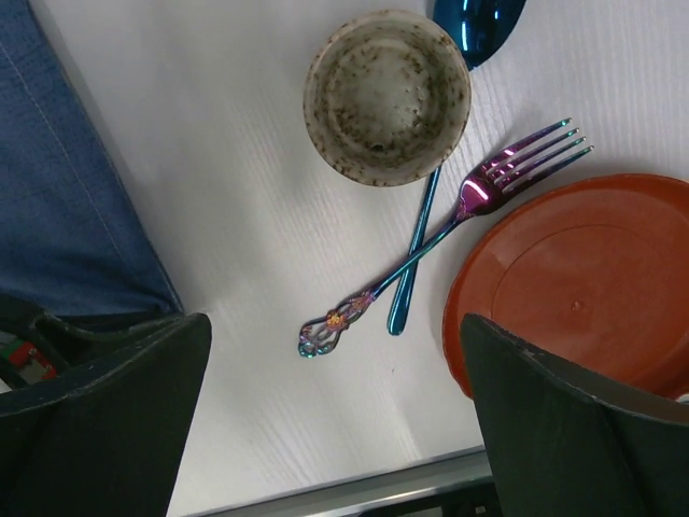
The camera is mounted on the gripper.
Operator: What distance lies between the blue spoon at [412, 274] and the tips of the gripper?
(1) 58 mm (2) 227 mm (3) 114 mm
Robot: (3)
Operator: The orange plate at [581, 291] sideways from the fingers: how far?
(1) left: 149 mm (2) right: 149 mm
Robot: (2)
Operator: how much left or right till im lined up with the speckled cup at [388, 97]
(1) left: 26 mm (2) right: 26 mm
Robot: (2)
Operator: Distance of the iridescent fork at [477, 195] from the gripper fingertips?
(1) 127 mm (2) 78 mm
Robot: (1)
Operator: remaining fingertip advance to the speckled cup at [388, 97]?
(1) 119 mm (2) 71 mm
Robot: (1)
